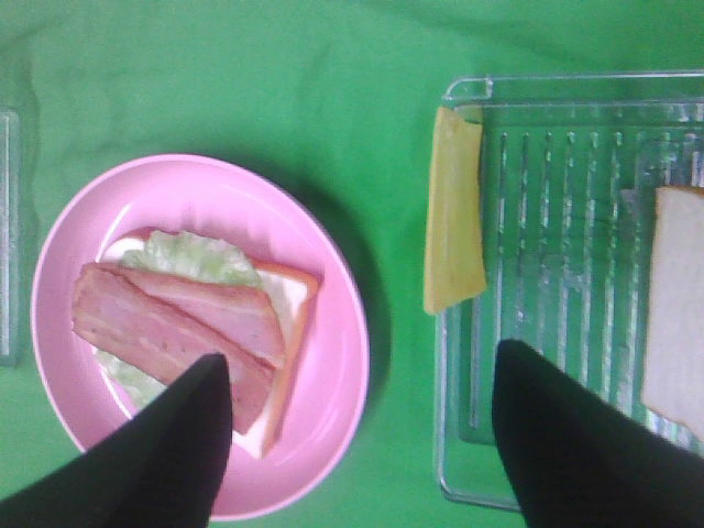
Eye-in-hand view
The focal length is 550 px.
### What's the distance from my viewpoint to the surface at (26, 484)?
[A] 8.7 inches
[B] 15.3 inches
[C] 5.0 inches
[B]

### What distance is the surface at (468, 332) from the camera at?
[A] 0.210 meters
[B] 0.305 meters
[B]

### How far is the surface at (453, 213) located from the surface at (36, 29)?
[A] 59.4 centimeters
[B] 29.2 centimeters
[B]

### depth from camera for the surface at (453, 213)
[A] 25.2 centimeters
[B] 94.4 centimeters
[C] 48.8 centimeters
[A]

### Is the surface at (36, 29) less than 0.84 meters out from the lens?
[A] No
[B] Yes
[B]

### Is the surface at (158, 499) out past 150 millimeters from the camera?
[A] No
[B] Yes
[A]

